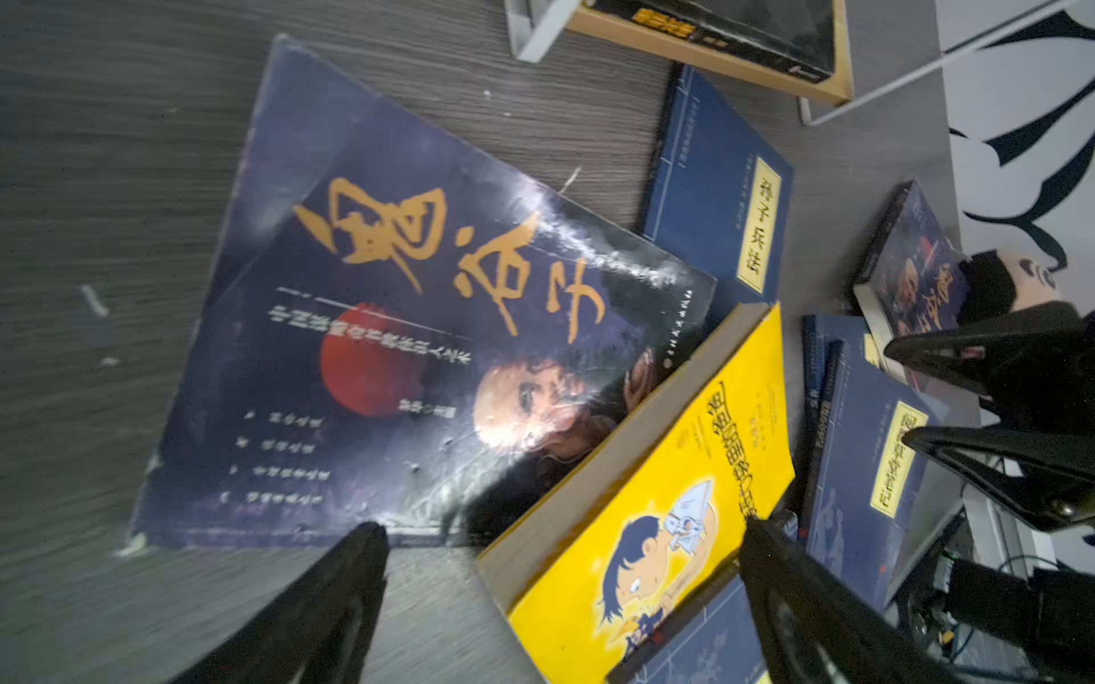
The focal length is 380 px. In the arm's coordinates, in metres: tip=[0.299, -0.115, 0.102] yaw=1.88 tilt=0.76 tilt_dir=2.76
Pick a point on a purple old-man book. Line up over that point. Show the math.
Purple old-man book: at (414, 332)
Going straight down, the gripper lands at: (464, 474)
Gap right in the picture ≈ -0.023 m
Gap up in the picture ≈ 0.054 m
Picture right, in the arm's axes = (cos(yaw), sin(yaw)) = (cos(1.88), sin(1.88)) = (-0.304, 0.953)
Picture up, in the arm's axes = (-sin(yaw), cos(yaw)) = (-0.953, -0.304)
Move = gap right * picture right + gap up * picture up = -0.023 * (-0.304, 0.953) + 0.054 * (-0.953, -0.304) = (-0.044, -0.038) m
New position = tip + move = (0.299, -0.115) + (-0.044, -0.038) = (0.255, -0.153) m
Length of the move = sqrt((-0.044)^2 + (-0.038)^2) = 0.058 m
Lined up already (within 0.02 m)? 0.058 >= 0.02, so no
